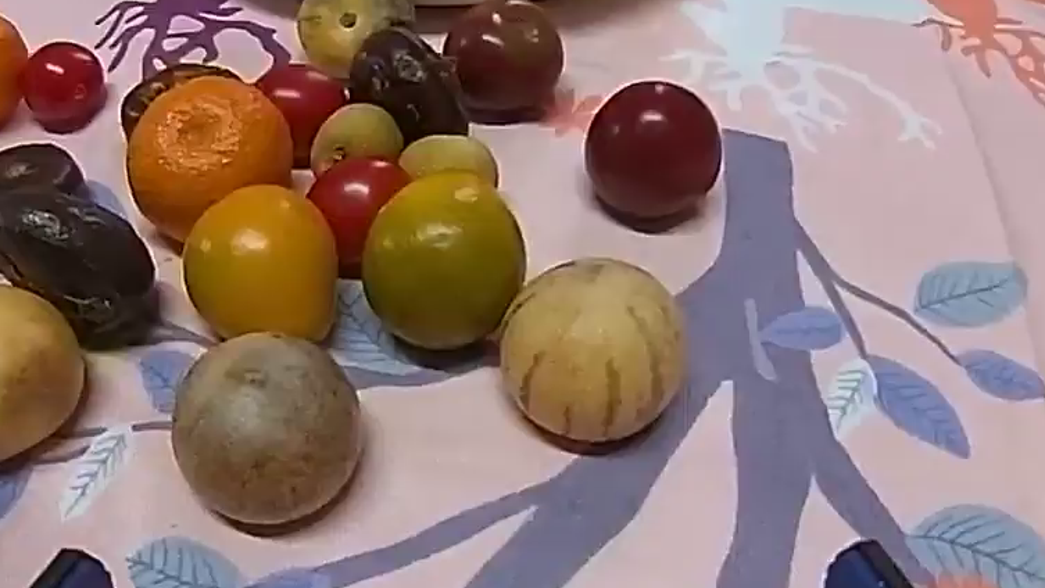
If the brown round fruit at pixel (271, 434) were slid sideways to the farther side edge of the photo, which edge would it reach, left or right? Right
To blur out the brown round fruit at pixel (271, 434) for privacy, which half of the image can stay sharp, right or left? Right
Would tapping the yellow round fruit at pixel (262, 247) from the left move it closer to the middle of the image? Yes
